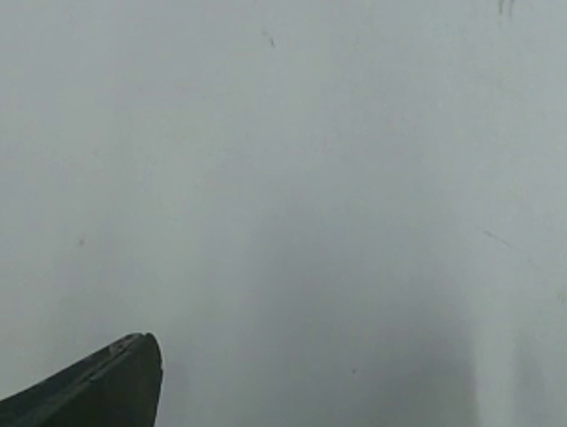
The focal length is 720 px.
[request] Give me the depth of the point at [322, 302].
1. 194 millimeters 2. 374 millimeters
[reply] 1
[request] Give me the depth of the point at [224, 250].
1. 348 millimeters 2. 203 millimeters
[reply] 2
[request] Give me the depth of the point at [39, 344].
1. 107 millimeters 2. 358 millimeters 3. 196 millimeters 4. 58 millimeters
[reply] 3
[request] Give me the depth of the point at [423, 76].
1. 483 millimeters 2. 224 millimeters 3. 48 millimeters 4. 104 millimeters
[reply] 2
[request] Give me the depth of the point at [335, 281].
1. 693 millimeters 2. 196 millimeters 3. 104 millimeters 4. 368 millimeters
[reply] 2
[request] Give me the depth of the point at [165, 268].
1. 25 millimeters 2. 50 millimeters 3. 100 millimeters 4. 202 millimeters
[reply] 4
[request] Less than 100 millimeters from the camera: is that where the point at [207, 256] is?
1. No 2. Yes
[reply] 1
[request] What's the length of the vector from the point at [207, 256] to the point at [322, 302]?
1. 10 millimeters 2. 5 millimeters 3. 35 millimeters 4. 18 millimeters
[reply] 3
